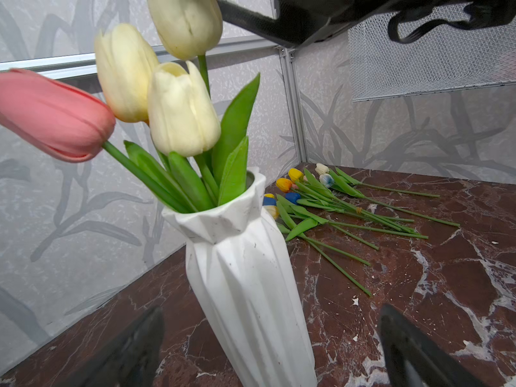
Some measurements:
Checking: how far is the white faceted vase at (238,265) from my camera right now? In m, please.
0.140 m.

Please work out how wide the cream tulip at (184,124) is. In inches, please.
I'd say 1.2 in.

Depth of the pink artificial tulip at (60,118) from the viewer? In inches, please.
Approximately 3.9 in.

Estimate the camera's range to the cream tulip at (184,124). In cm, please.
Around 10.7 cm.

